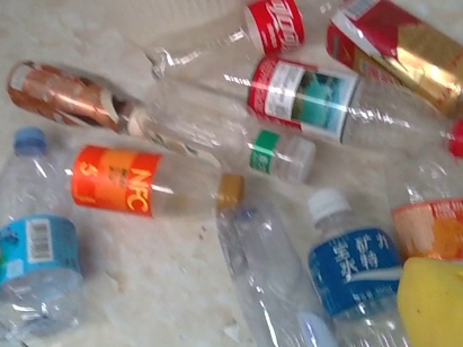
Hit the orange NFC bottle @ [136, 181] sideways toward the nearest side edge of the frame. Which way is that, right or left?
left
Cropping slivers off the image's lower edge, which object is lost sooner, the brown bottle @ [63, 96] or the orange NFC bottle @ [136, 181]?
the orange NFC bottle
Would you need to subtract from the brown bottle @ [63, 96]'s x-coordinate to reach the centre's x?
no
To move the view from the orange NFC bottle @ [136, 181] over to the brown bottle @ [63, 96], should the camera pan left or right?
left
